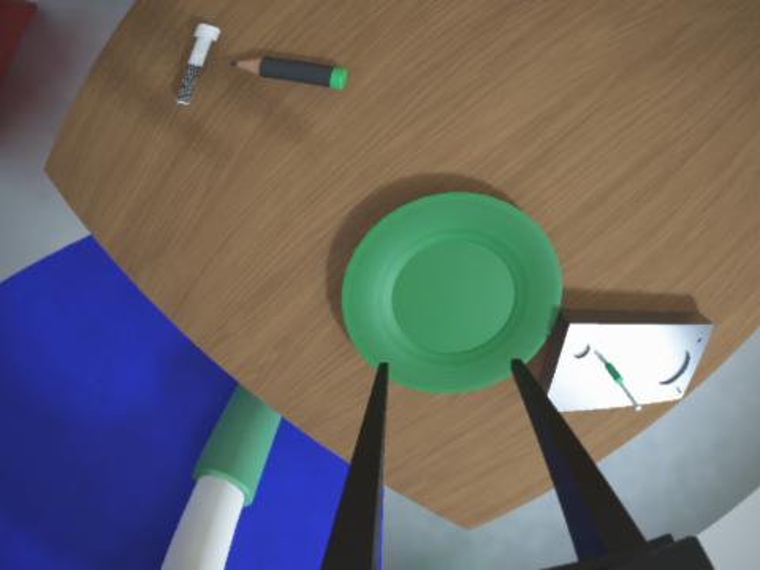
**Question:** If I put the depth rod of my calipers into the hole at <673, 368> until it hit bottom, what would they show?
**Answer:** 6 mm

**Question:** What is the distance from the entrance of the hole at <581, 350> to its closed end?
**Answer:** 5 mm

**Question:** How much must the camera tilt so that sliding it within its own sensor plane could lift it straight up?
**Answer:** 66°

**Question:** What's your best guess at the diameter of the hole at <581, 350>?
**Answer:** 18 mm

